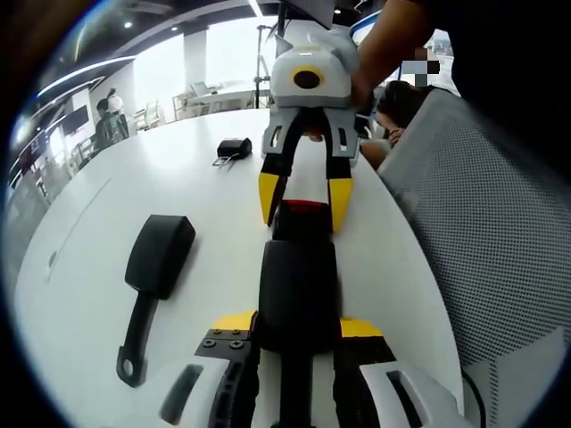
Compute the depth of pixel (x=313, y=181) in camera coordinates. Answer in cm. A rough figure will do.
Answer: 24 cm
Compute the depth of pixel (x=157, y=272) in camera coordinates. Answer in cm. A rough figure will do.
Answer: 12 cm
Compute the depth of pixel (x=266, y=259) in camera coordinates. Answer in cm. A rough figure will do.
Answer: 13 cm
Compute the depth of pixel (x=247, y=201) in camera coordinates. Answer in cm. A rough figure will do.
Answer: 21 cm
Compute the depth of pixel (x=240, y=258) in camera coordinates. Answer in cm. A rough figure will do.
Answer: 16 cm
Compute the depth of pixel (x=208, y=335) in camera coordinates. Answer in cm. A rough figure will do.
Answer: 7 cm
